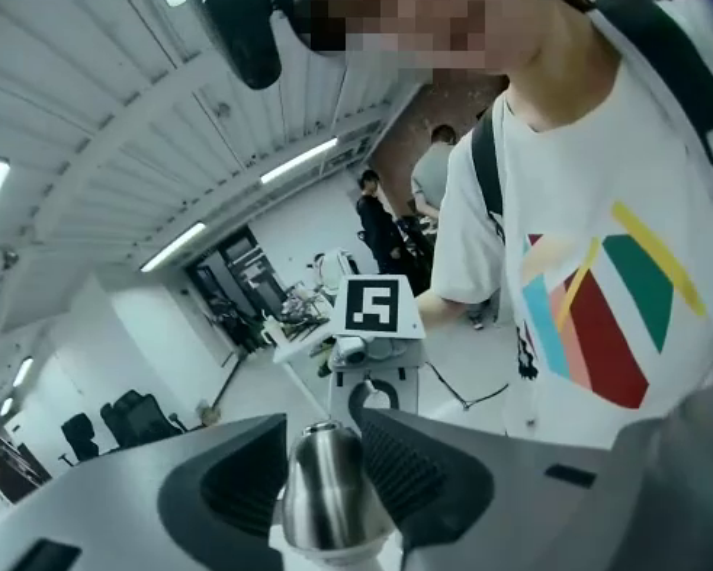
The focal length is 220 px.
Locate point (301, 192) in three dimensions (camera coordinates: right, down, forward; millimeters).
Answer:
(-1212, -2147, 4727)

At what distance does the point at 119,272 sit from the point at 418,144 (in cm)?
528.8

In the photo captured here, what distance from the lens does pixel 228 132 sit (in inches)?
74.92

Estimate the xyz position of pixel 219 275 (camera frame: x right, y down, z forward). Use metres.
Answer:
(-3.227, -0.289, 4.604)

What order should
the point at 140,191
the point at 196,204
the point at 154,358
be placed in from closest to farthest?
the point at 140,191
the point at 154,358
the point at 196,204

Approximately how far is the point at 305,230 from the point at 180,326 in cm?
329.5

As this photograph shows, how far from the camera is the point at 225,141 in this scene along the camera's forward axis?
1998 millimetres

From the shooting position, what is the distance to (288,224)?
4726 mm

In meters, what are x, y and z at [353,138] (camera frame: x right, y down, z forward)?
(0.012, -2.832, 3.863)

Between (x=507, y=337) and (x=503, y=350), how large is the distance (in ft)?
0.545

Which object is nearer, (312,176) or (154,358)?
(154,358)

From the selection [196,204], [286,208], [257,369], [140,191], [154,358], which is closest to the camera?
[140,191]

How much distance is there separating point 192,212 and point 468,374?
4.074m

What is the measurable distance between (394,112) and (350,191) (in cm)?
200.0

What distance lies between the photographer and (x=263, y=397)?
8.986 feet

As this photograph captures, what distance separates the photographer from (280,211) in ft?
15.356

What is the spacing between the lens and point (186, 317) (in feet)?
11.787

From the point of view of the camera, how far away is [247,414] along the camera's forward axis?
245.2 centimetres

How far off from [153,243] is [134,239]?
1.372 ft

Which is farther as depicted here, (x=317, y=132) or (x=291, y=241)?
(x=291, y=241)

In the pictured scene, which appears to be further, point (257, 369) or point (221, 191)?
point (257, 369)

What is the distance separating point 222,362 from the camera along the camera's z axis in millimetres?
4051

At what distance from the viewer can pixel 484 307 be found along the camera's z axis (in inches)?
88.34
